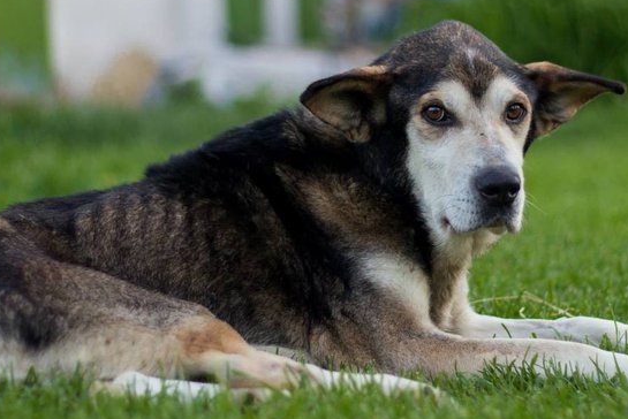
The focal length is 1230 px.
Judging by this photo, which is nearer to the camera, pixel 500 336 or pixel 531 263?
pixel 500 336

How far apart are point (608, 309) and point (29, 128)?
7309 millimetres

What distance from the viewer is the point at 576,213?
8289mm

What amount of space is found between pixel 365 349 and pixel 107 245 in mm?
1022

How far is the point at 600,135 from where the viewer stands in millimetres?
13800

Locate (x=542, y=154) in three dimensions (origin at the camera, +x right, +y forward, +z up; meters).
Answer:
(2.27, 12.20, 0.54)

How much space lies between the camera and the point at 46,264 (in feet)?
13.8

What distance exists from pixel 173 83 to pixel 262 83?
1.56 meters

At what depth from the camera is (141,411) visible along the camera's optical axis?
3690 millimetres

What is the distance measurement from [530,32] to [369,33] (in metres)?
7.32

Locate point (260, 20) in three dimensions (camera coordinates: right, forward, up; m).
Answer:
(-0.93, 21.49, 3.33)

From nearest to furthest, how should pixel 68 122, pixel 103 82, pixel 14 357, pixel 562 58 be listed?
pixel 14 357, pixel 68 122, pixel 562 58, pixel 103 82

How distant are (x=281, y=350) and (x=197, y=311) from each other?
431 mm

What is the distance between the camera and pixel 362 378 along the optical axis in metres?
4.07

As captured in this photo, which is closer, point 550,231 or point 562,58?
point 550,231

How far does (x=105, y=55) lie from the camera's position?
18769 millimetres

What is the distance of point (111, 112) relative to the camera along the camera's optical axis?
12.4 metres

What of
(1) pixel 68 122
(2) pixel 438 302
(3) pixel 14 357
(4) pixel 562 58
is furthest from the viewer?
(4) pixel 562 58

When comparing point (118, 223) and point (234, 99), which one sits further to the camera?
point (234, 99)

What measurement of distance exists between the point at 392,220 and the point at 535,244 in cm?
270

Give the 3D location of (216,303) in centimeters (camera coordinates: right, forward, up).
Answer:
(-36, 451, -34)

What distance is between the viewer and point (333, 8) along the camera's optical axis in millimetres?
21697

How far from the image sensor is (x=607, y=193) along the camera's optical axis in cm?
922
